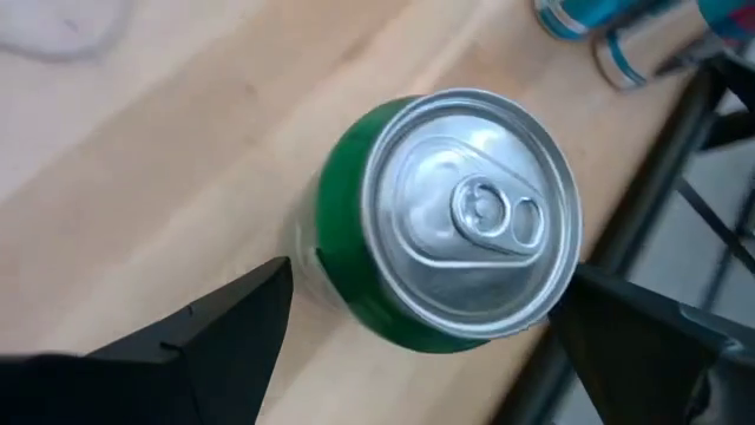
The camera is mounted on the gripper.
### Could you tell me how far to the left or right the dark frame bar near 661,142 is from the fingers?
Right: 202 mm

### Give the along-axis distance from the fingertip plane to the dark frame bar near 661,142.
190 mm

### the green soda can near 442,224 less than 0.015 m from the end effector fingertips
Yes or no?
No

